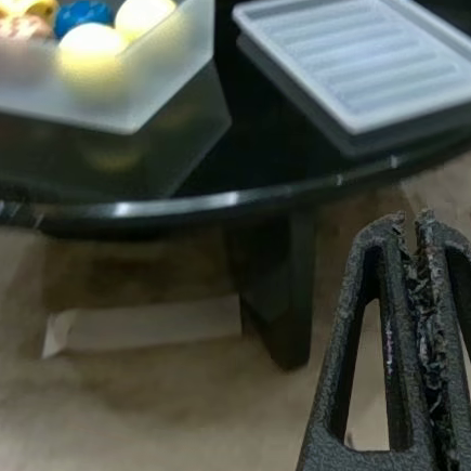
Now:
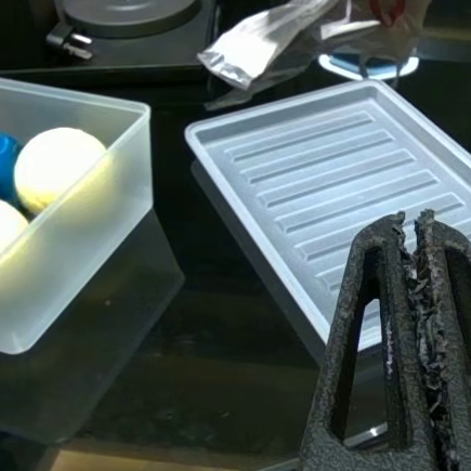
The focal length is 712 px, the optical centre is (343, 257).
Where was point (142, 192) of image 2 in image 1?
[204, 46]
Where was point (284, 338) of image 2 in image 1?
[310, 124]
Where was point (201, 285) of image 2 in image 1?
[251, 98]
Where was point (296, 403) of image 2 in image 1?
[320, 155]
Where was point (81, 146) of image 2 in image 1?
[161, 4]
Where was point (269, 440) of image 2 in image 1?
[303, 172]
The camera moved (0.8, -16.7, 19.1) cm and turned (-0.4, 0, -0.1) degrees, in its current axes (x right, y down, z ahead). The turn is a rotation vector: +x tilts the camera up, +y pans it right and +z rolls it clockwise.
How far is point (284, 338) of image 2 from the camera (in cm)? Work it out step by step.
Match in image 1: (310, 124)
Lens distortion: small
Corrected for the turn = (310, 124) rotated by (0.4, 0, 0.1) degrees = (310, 119)
Shift in y = 119 - 338 = -219 px
Pixels from centre = 119 - 257 = -138 px
Depth = (focal length * move down - pixels from centre * move ahead) / shift = (712 * (-16.7) - (-138) * 19.1) / (-219) = (-11890.4 - (-2635.8)) / (-219) = -9254.6 / (-219) = 42.3 cm
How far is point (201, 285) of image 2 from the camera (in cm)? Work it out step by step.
Match in image 1: (251, 98)
Lens distortion: small
Corrected for the turn = (251, 98) rotated by (0.4, 0, 0.1) degrees = (251, 93)
Shift in y = 93 - 285 = -192 px
Pixels from centre = 93 - 257 = -164 px
Depth = (focal length * move down - pixels from centre * move ahead) / shift = (712 * (-16.7) - (-164) * 19.1) / (-192) = (-11890.4 - (-3132.4)) / (-192) = -8758 / (-192) = 45.6 cm
